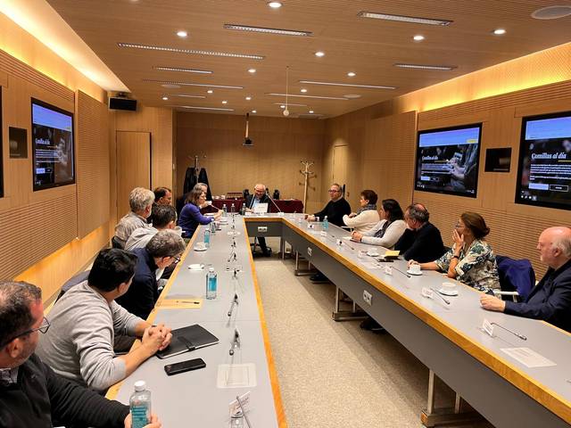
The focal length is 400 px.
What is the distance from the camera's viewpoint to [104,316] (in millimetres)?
1762

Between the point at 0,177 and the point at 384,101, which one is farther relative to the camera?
the point at 384,101

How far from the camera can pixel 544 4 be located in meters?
2.94

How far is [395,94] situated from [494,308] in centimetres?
536

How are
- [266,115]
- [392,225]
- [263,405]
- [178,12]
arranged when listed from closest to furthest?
[263,405] → [178,12] → [392,225] → [266,115]

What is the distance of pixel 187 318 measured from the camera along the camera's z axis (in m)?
2.28

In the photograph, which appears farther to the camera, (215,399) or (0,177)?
(0,177)

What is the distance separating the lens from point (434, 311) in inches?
95.1

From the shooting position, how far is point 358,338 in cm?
386

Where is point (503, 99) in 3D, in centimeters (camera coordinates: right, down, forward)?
(268, -141, 495)

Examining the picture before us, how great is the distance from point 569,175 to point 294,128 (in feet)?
27.5

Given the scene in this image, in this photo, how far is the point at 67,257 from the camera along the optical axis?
18.7 ft

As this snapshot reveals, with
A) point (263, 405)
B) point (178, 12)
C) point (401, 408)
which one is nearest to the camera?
point (263, 405)

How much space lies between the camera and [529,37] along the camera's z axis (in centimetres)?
372

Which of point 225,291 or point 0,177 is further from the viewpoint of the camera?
point 0,177

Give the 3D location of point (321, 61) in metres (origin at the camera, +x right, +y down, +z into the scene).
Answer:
(0.44, -1.83, 4.85)

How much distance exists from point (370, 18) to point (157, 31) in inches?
78.8

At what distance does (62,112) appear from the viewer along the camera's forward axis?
5152 millimetres

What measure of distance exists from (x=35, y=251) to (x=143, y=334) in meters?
2.86

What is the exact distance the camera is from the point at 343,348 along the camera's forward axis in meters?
3.64

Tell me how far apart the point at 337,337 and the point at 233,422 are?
266 centimetres

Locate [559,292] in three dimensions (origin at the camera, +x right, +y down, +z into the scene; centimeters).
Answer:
(155, 44, 227)

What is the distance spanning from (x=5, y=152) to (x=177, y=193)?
8.03 metres
